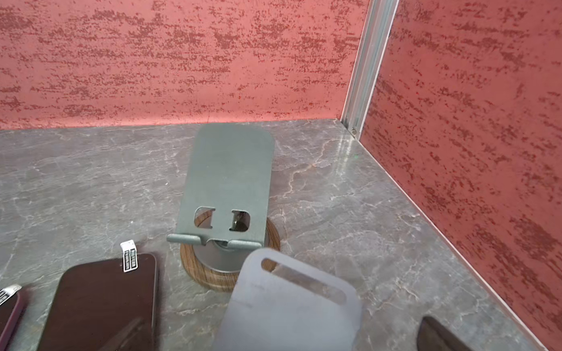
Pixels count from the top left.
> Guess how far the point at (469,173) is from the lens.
Looks like 33.5 cm.
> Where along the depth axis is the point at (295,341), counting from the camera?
Estimated at 12.0 cm.
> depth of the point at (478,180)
The camera is 32.6 cm from the point at (478,180).
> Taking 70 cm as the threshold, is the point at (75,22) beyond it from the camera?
no
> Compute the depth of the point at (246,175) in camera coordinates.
Approximately 22.2 cm.
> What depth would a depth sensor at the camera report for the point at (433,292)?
About 24.9 cm.
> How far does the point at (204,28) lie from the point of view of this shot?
The point at (204,28) sits about 39.8 cm away.
